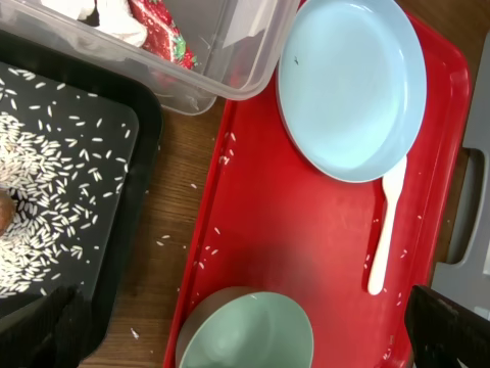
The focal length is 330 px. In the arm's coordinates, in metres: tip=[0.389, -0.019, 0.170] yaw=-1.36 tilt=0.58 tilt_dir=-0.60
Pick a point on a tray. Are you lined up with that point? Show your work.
Tray: at (289, 223)
Spot straight below the gripper: (146, 213)
Offset right in the image ≈ 0.131 m
Offset up in the image ≈ -0.018 m
Image right, in the arm's axes = (cos(yaw), sin(yaw)) = (cos(-1.36), sin(-1.36)) = (0.209, -0.978)
Image up, in the arm's axes = (-sin(yaw), cos(yaw)) = (0.978, 0.209)
Move = offset right · image right + offset up · image up = 0.131 · (0.209, -0.978) + (-0.018) · (0.978, 0.209) = (0.010, -0.132) m
Goal = tip + move = (0.389, -0.019) + (0.010, -0.132) = (0.399, -0.151) m
Distance to move = √(0.010² + (-0.132)²) = 0.132 m
Lined up (within 0.02 m)? 0.132 ≥ 0.02, so no
